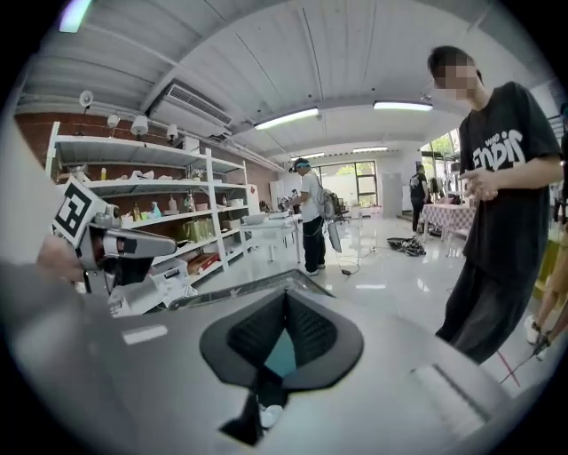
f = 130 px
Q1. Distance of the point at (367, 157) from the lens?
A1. 15.4 ft

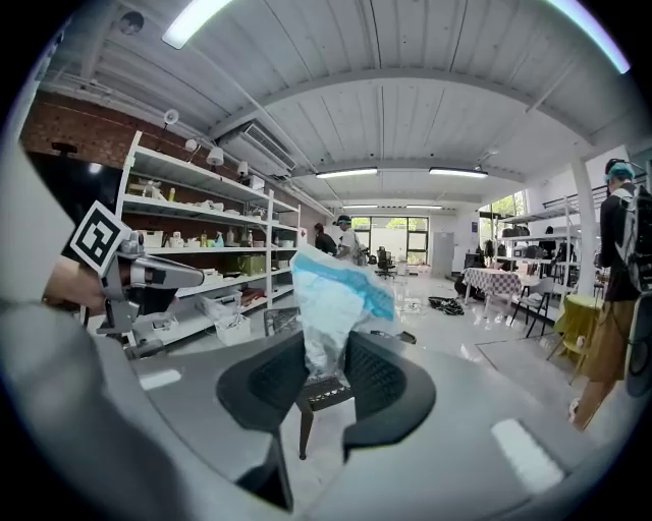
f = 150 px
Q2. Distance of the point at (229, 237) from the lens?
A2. 6.8 ft

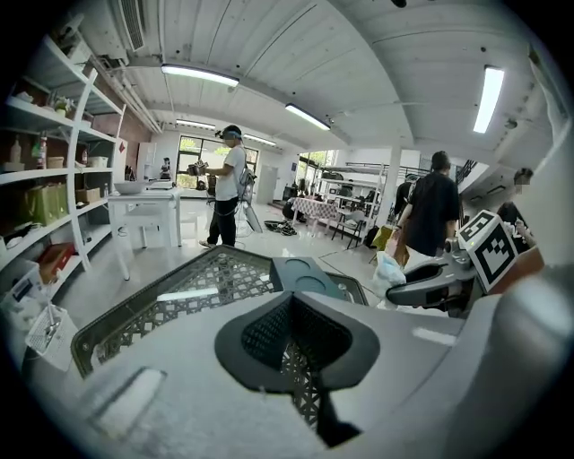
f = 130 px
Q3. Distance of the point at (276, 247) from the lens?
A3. 7.1 ft

